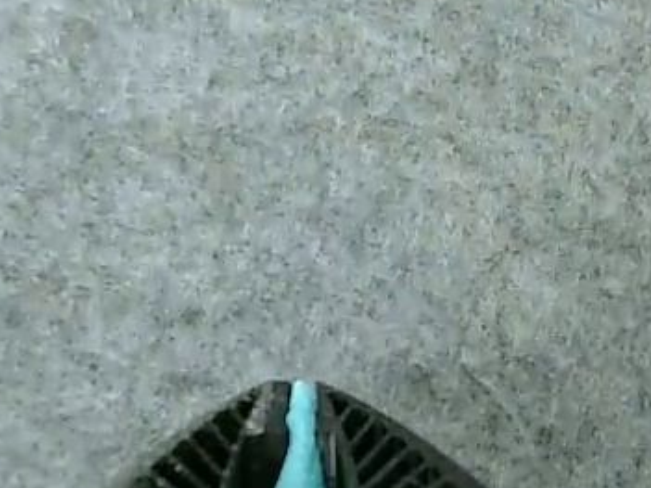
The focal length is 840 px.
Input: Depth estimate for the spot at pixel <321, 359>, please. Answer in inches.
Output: 6.9
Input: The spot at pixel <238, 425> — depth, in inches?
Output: 4.7
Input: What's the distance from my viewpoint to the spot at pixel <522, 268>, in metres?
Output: 0.184
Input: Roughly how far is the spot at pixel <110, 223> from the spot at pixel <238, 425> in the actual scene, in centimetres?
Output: 7.3
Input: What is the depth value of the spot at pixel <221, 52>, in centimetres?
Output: 19.4
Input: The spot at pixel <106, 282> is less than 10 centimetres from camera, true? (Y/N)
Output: N
